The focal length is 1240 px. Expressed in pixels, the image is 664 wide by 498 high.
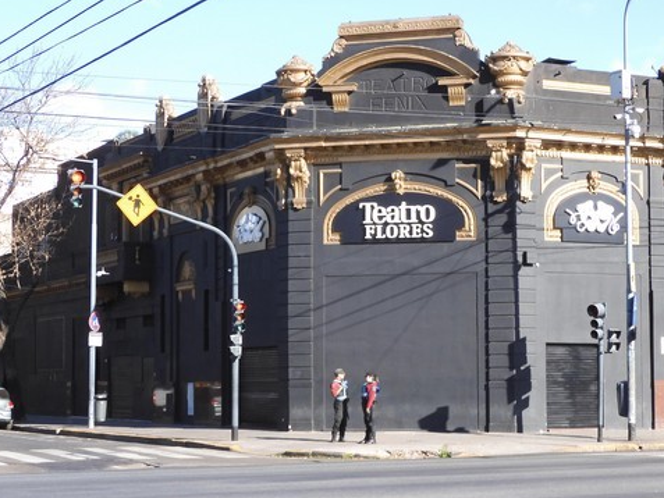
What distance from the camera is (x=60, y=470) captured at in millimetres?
22891

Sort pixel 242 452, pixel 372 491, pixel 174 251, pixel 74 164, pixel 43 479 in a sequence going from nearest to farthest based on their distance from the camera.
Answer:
pixel 372 491, pixel 43 479, pixel 242 452, pixel 174 251, pixel 74 164

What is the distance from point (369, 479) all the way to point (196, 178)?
2137 centimetres

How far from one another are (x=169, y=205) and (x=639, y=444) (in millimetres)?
19580

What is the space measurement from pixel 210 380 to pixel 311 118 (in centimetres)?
964

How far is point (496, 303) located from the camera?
33.4m

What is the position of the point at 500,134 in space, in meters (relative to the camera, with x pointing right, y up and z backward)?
(4.51, 3.08, -33.15)

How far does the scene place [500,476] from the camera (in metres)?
19.9

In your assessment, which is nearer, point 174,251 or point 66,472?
point 66,472

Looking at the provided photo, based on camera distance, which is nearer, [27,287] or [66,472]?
[66,472]

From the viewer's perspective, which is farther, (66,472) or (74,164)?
(74,164)

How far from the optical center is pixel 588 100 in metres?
34.4

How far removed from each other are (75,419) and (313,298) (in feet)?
53.2

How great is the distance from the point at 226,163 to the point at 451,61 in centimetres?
784

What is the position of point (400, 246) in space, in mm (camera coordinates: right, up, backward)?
(1886, 58, -34192)

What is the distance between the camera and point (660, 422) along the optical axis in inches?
1358

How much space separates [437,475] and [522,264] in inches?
539

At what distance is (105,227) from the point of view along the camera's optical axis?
4830 centimetres

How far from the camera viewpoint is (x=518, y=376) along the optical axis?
32951mm

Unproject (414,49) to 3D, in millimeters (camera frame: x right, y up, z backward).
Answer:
(2249, 5458, -33994)

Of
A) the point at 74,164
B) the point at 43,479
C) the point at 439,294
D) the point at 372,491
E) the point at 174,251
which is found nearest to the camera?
the point at 372,491

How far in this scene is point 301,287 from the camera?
114 feet

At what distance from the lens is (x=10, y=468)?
23487 mm
